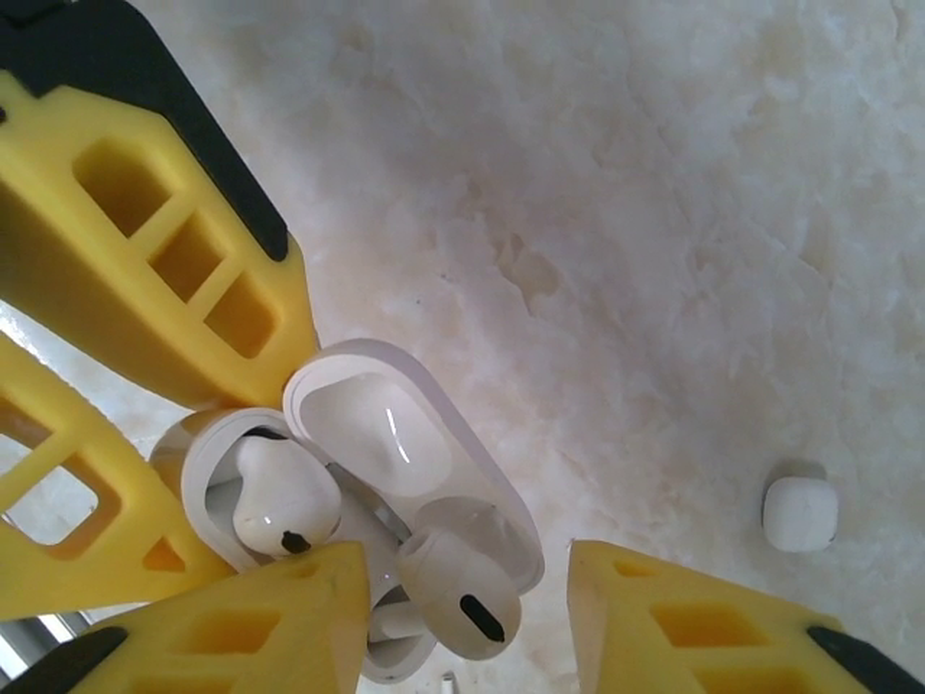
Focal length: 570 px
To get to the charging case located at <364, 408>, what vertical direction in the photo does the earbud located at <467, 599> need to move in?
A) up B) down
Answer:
A) up
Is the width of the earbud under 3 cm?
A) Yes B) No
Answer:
A) Yes
